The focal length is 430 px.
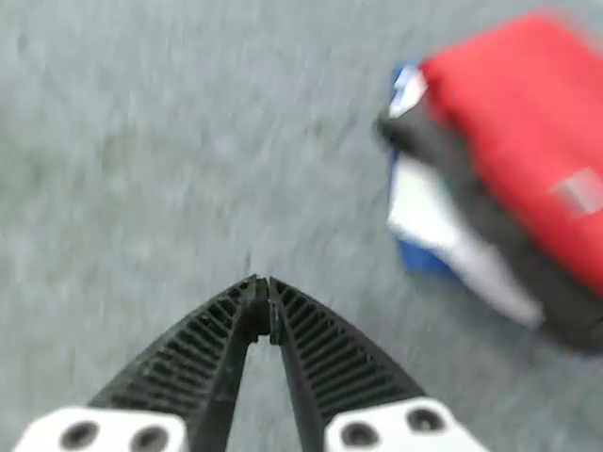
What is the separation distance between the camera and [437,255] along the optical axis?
0.23 meters

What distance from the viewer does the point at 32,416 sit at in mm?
182

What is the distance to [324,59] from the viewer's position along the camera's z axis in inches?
11.15

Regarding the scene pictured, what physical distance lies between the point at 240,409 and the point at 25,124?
0.19 metres

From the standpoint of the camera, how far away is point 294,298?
117 millimetres

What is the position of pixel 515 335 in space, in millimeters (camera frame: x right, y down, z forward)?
(117, 62, 229)

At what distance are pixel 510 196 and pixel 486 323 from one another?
0.09 metres

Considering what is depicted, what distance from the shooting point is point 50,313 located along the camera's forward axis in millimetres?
199

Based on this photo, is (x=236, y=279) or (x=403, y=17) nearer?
(x=236, y=279)

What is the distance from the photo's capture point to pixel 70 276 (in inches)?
8.12

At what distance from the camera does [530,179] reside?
0.16 meters

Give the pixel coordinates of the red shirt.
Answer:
(529, 114)

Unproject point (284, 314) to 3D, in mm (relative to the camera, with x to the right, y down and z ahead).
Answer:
(-3, 25, 112)

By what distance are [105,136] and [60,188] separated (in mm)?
38

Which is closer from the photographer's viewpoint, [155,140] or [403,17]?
[155,140]

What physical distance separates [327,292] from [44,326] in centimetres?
13.4

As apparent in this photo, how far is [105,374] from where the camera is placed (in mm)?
193
